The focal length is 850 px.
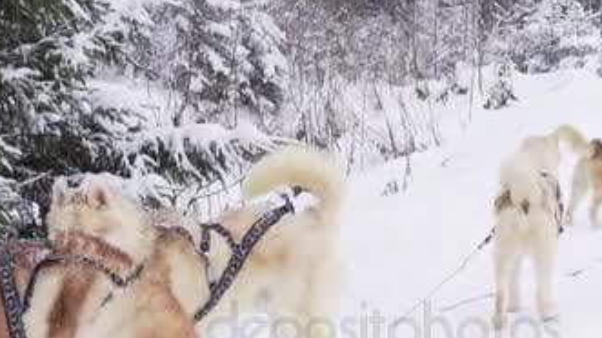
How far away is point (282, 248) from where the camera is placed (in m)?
4.31

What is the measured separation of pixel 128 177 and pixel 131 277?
2927mm

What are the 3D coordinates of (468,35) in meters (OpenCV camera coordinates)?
(4.00, -3.20, 20.20)

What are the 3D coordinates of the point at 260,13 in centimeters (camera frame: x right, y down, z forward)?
(-74, -294, 1642)

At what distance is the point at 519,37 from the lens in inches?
848

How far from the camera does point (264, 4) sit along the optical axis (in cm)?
1829

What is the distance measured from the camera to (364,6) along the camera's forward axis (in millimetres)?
24264

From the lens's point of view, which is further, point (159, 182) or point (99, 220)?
point (159, 182)

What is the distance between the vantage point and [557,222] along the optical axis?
5783 mm

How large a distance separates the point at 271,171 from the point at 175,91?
8.91 m

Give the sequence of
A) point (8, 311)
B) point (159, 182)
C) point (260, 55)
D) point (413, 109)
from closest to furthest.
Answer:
point (8, 311) → point (159, 182) → point (413, 109) → point (260, 55)

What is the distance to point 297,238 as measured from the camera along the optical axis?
4306mm

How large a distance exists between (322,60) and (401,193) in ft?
19.1

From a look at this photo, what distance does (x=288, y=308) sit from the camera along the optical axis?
14.1ft

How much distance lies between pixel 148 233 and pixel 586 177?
5677 mm

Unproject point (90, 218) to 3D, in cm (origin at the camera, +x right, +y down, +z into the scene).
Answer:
(-100, 24, 416)

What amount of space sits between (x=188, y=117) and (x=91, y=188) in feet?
24.3

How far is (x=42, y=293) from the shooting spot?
11.9ft

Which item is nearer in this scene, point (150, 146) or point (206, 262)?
point (206, 262)

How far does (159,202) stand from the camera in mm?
6210

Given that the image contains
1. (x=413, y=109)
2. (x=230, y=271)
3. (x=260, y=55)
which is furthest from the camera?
(x=260, y=55)

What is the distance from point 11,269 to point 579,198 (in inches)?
258

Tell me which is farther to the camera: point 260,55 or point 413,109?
point 260,55
